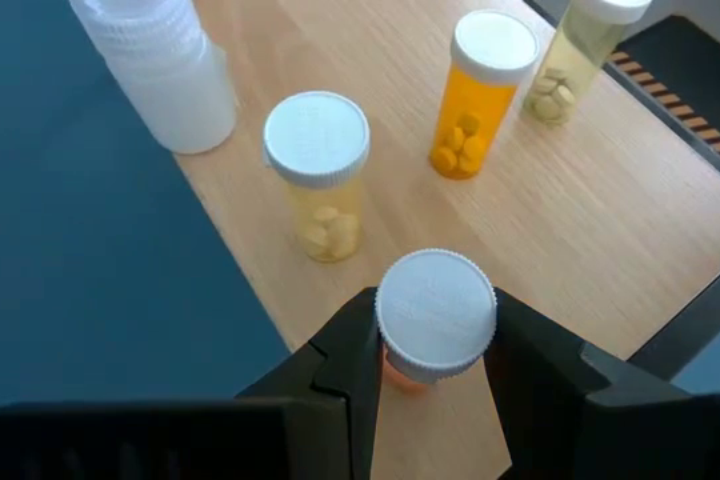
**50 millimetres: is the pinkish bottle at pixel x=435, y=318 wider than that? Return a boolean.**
False

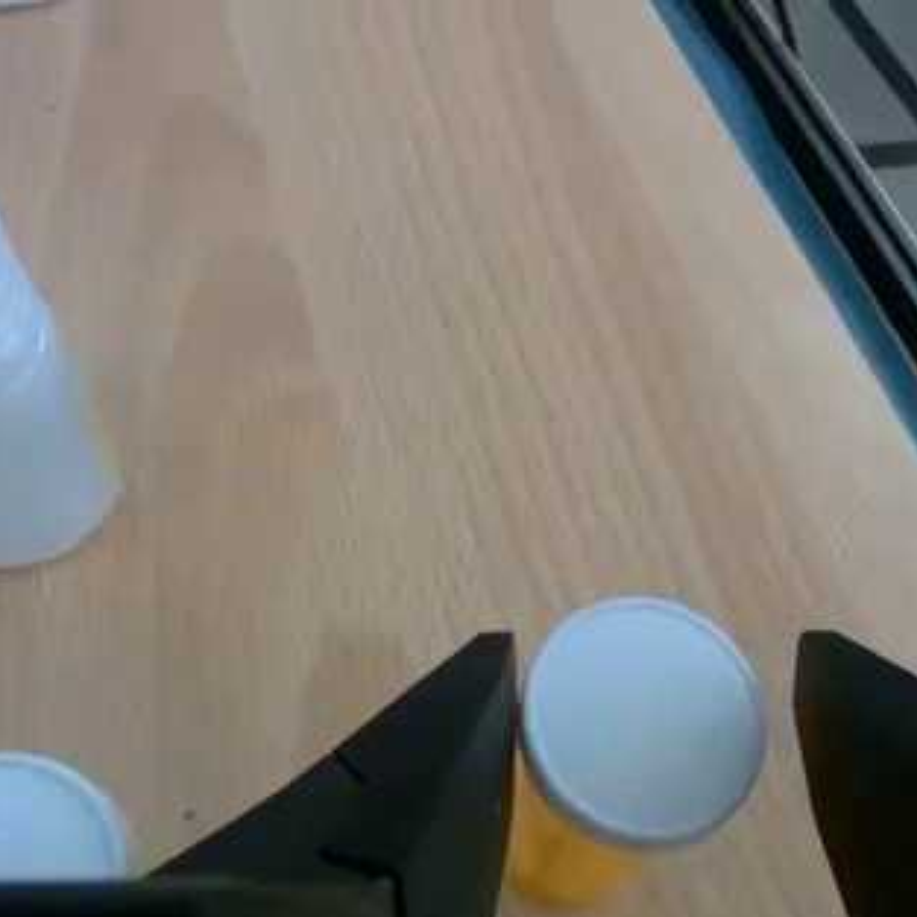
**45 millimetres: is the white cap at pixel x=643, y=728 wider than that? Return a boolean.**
False

